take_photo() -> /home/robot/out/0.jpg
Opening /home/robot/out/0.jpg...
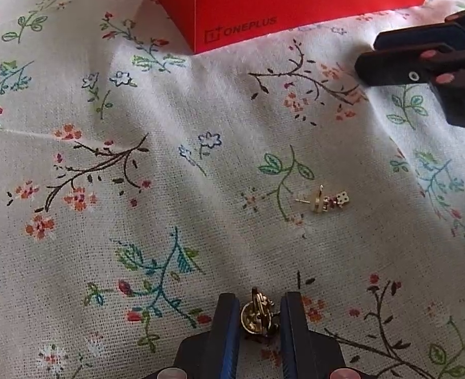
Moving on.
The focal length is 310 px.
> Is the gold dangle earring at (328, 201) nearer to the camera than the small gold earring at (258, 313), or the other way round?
the small gold earring
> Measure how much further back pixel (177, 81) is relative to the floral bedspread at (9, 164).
3.0 centimeters
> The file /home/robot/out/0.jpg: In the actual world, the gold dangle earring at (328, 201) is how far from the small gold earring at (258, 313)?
5.1 centimeters
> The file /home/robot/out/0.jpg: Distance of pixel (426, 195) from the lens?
14.0 centimeters
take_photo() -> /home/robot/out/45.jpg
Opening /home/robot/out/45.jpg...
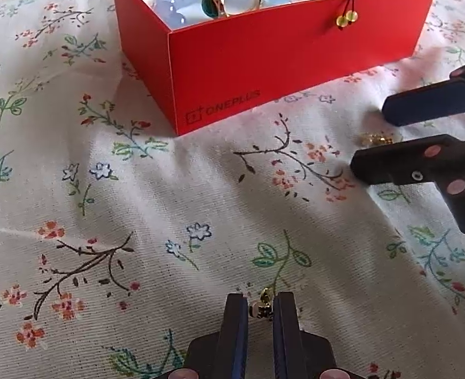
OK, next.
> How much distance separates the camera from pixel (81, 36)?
22.3 centimeters
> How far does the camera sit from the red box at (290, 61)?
17.9 centimeters
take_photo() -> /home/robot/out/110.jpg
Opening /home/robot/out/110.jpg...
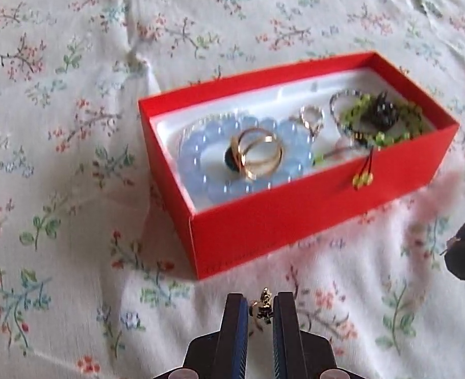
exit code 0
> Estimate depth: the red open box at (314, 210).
19.5 centimeters
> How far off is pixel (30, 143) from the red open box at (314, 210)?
21.4 centimeters
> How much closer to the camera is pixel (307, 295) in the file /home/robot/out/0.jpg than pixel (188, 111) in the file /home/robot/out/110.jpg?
10.3 centimeters
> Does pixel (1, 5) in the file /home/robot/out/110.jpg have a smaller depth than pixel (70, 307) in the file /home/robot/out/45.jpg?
no
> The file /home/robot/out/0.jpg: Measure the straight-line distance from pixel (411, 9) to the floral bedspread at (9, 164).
26.0 centimeters
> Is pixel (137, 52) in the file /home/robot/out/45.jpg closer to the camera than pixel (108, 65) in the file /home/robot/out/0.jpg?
no
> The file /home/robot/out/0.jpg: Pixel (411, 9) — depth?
21.9 centimeters
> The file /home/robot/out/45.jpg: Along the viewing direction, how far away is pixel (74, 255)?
13.4 centimeters
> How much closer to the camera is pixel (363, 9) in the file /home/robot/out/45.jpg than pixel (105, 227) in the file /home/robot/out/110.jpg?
3.4 centimeters
